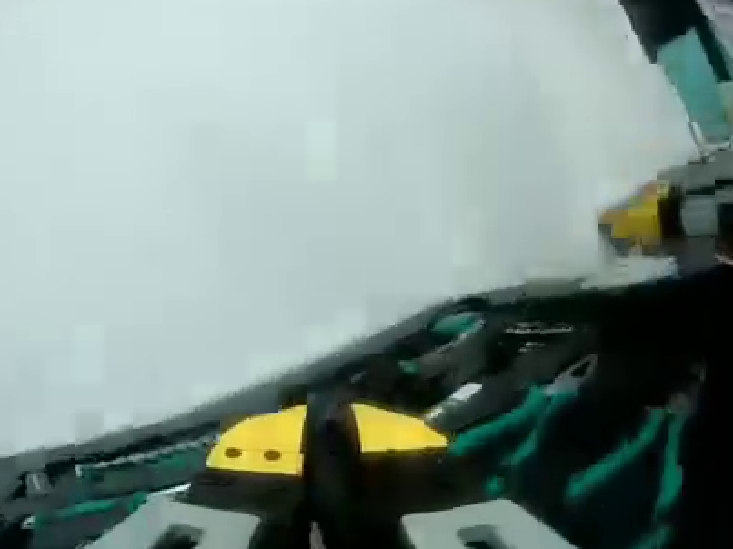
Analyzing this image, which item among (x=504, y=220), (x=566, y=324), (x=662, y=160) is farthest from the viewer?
(x=662, y=160)

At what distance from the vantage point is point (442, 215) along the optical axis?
31.81 inches

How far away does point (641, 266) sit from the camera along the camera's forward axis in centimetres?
36.7

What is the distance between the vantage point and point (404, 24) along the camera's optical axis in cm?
82.5

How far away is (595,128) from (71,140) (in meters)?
1.538

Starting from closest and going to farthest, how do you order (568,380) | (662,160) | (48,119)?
(568,380) → (48,119) → (662,160)

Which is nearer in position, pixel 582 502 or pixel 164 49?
pixel 582 502

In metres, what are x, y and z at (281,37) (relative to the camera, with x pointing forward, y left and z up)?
(0.681, 0.175, 0.494)

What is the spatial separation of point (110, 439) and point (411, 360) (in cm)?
44.7

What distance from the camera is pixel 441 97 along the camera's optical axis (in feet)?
2.770

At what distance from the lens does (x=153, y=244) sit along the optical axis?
55.5 cm

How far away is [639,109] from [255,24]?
1.743 meters

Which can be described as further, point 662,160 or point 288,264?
point 662,160

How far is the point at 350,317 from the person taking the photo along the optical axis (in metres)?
0.695

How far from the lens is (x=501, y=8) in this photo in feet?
3.319

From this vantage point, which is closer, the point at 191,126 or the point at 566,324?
the point at 566,324

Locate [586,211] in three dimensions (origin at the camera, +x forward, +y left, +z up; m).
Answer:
(1.064, -0.698, 0.181)

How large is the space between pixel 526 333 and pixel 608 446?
191mm

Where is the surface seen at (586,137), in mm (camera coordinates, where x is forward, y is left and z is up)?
(1117, -772, 452)

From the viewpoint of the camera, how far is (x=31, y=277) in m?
0.449

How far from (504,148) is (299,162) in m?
0.555

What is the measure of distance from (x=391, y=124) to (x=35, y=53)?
0.784 metres

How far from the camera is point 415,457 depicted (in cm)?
8.1
